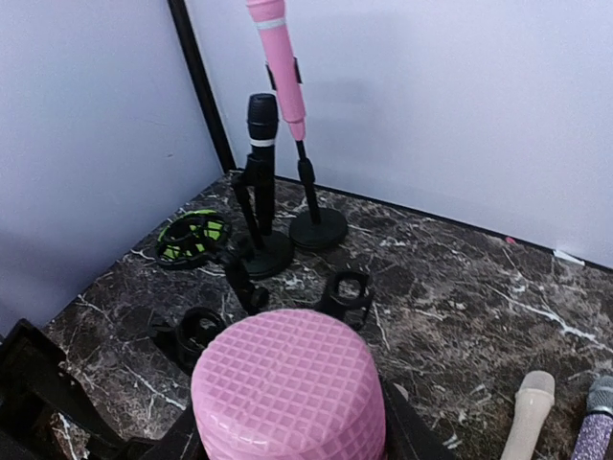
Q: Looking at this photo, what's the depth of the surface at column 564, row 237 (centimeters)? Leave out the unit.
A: 44.3
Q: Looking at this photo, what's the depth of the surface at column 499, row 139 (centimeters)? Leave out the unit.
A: 43.2
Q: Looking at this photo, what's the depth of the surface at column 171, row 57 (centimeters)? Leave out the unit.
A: 68.4
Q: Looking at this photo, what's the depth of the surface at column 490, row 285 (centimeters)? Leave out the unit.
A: 43.6
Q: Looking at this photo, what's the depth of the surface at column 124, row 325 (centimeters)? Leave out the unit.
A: 51.2
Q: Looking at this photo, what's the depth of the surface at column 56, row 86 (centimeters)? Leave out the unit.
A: 49.2
